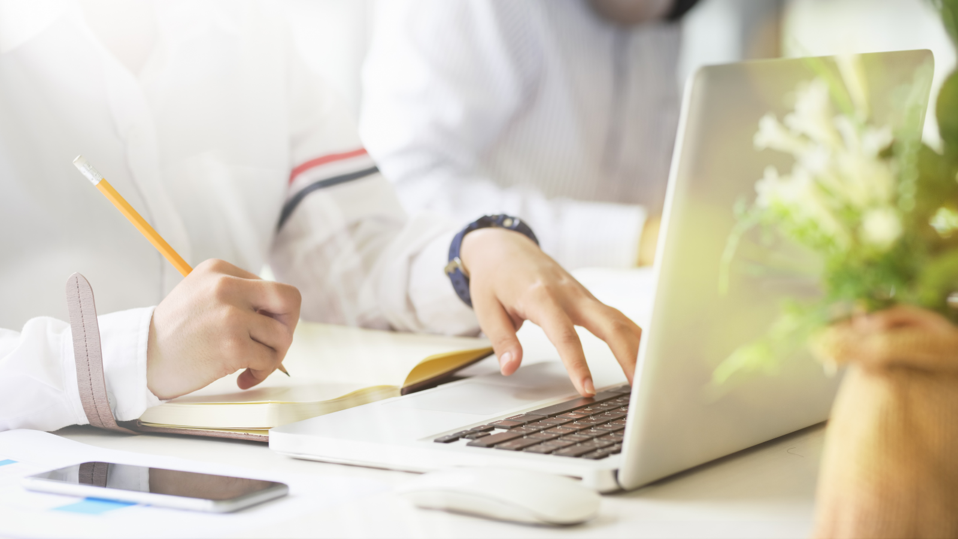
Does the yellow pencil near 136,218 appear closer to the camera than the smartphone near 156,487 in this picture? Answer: No.
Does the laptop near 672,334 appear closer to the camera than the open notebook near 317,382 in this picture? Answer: Yes.
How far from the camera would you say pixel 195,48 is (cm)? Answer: 115.6 centimeters.
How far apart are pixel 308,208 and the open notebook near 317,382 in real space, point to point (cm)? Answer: 41.0 centimeters.
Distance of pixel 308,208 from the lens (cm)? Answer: 122.2 centimeters.
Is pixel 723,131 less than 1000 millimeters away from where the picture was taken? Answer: Yes.
